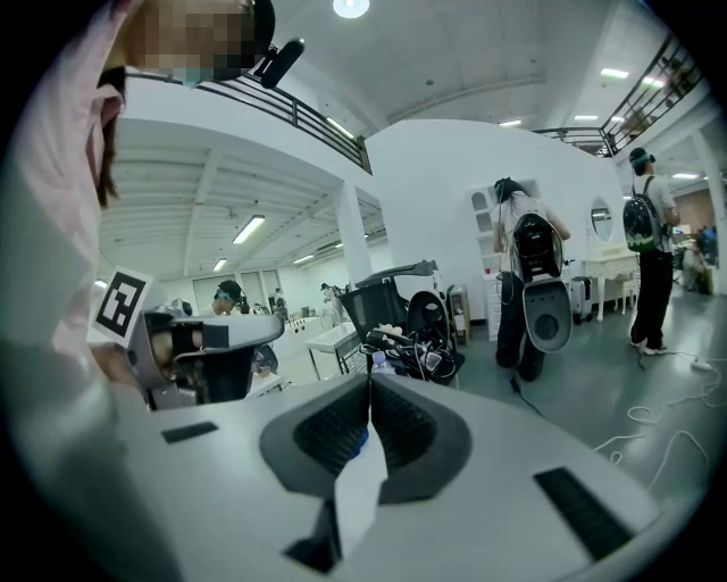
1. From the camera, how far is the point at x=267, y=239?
~3.80 m
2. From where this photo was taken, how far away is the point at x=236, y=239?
~2.55 m
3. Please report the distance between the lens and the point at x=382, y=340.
~0.79 m
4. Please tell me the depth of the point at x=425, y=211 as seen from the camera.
~2.34 m
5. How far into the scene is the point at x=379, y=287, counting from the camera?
~1.31 m
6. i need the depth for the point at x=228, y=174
~1.42 m
